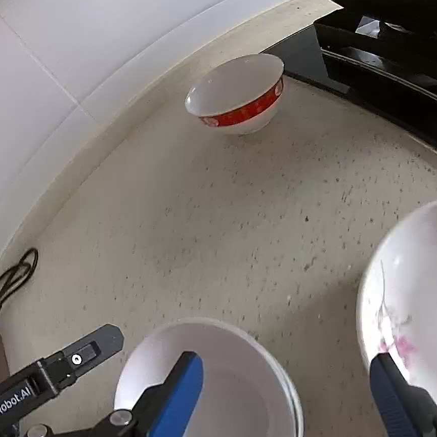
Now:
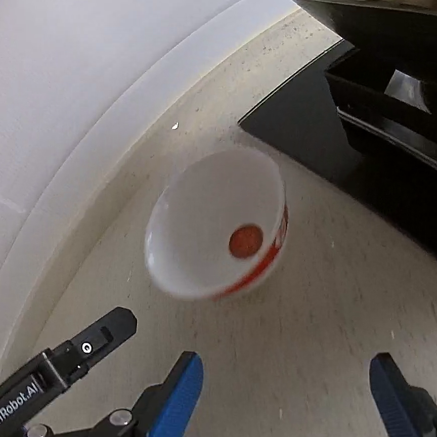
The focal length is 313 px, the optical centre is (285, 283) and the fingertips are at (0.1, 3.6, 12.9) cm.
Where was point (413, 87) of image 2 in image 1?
[375, 27]
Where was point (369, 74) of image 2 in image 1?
[344, 26]
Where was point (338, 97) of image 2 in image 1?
[322, 39]
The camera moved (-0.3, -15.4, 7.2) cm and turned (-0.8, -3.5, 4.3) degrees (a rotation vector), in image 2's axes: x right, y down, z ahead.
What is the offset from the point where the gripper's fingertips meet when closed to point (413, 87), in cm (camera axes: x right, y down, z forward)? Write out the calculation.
In image 1: (375, 27)
Lens distortion: too large to triangulate
Depth ≈ 19.8 cm
Right of the camera ≈ 10.2 cm
Down from the camera ≈ -15.6 cm
Offset = (right, down, depth) − fingertips = (10.2, -15.6, 19.8) − (0.1, 3.6, 12.9) = (10.1, -19.2, 6.9) cm
Between the fingers? no
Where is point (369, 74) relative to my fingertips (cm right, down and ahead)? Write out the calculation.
In image 1: (344, 26)
Lens distortion: too large to triangulate
Depth ≈ 20.8 cm
Right of the camera ≈ 6.9 cm
Down from the camera ≈ -17.2 cm
Offset = (right, down, depth) − fingertips = (6.9, -17.2, 20.8) − (0.1, 3.6, 12.9) = (6.8, -20.8, 7.9) cm
Between the fingers? no
